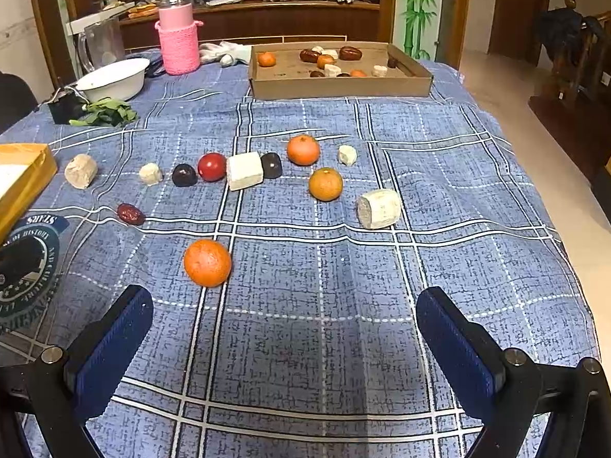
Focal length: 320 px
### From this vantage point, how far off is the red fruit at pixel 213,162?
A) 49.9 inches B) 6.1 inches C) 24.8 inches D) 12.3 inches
D

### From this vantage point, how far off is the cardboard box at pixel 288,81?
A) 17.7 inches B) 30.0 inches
A

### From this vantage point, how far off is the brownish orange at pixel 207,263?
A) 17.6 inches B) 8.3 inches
B

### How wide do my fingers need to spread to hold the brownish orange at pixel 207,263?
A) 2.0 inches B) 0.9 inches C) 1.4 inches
C

